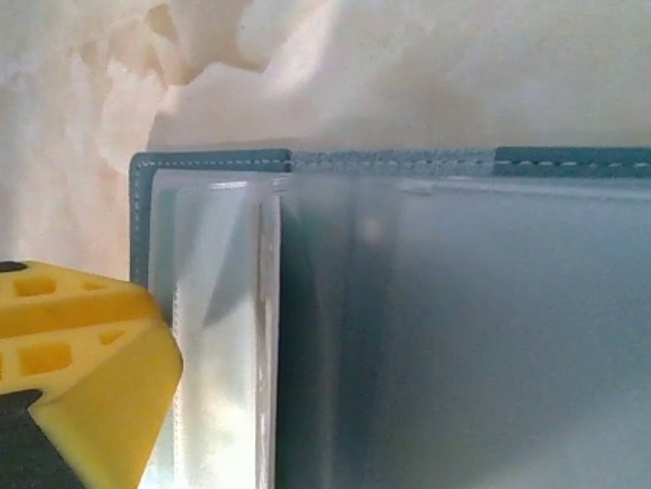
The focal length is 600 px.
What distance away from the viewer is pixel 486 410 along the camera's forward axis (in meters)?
0.098

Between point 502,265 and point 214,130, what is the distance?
0.249 feet

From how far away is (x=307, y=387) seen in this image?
0.122 metres

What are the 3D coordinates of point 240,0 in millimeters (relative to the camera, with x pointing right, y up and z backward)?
(-19, 53, -134)

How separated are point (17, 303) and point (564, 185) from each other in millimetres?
111

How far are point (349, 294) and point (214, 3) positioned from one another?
74 millimetres

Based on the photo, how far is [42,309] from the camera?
12.9 centimetres

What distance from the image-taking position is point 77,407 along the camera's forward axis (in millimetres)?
105

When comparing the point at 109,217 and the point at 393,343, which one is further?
the point at 109,217

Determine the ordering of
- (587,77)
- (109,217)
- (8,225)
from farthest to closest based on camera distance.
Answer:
(8,225), (109,217), (587,77)

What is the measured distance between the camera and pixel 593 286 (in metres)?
0.090

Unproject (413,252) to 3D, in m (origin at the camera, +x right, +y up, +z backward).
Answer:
(0.015, -0.002, -0.108)

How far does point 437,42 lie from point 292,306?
0.184ft

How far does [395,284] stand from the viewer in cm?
11.0

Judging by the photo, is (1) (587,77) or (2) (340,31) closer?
(1) (587,77)

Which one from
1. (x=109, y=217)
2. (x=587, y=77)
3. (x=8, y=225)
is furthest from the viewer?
(x=8, y=225)

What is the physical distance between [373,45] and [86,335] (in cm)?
8.1

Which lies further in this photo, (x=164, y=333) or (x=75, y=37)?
(x=75, y=37)

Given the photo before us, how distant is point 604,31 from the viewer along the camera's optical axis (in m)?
0.089

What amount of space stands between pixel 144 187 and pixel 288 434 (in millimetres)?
79

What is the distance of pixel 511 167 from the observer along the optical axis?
0.320 ft

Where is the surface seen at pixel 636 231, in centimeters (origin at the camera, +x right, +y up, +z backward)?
(4.2, 0.2, -8.7)

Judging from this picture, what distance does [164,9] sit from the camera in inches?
5.96
